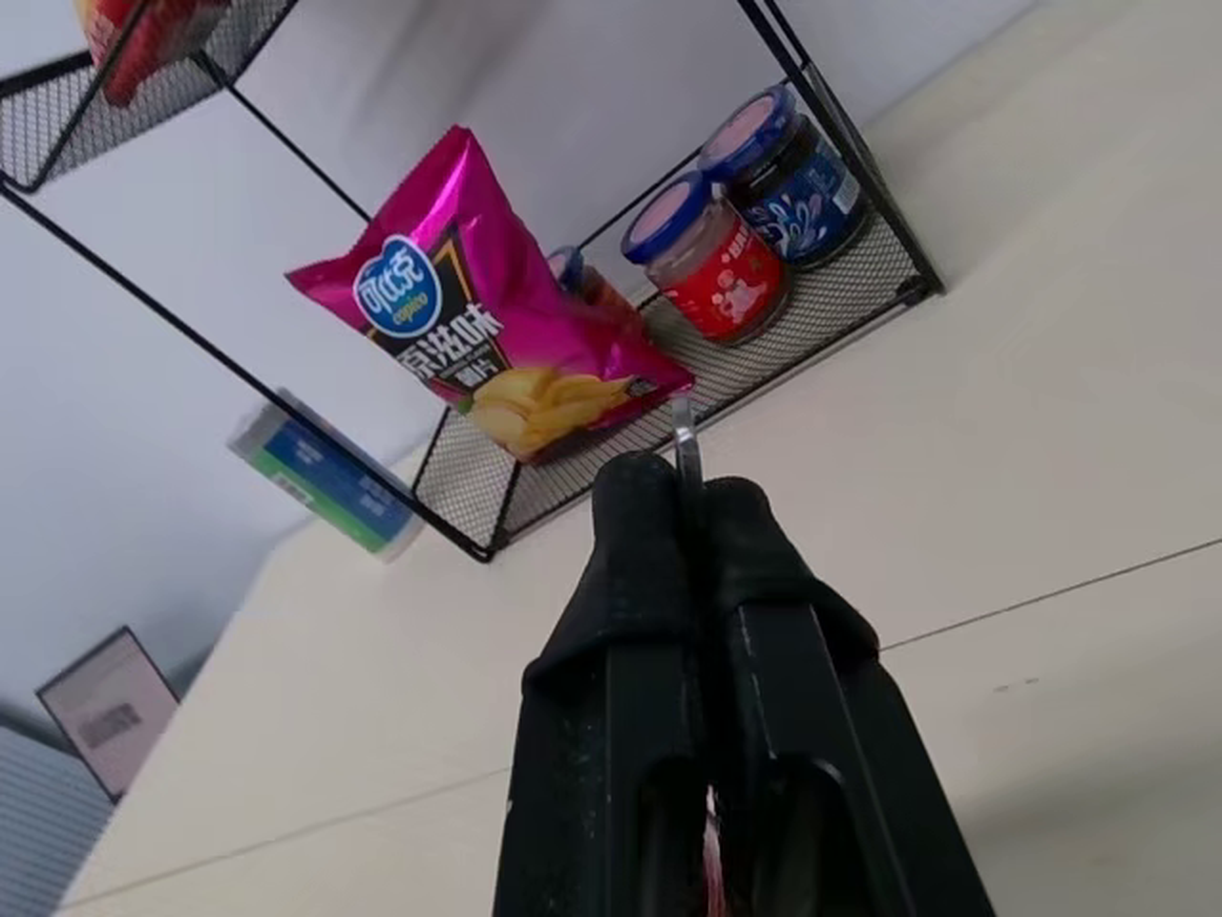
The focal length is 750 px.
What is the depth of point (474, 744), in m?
0.35
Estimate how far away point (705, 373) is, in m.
0.42
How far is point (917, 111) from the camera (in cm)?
44.9
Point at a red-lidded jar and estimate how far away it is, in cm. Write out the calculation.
Pixel: (711, 266)
Edges: (651, 202), (767, 321)
Span in the image = √((767 − 651)² + (321 − 202)²) = 166 px
Physical span ≈ 9.0 cm
Distance = focal length × physical span / span in the image = 750 × 9.0 / 166 = 40.7 cm
